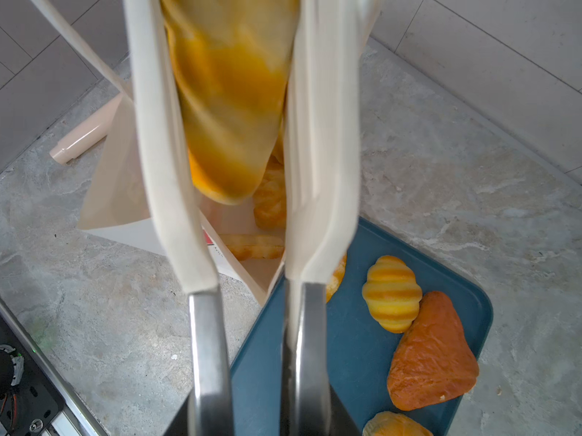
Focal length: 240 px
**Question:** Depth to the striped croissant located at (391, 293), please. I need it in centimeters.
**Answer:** 32.0

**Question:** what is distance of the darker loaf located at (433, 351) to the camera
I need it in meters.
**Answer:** 0.312

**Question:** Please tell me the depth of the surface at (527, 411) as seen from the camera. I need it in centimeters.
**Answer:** 35.5

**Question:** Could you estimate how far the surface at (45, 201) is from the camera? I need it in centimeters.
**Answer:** 35.5

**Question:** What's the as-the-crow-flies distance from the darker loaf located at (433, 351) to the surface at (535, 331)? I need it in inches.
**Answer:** 7.1

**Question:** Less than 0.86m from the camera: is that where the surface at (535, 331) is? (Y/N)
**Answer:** Y.

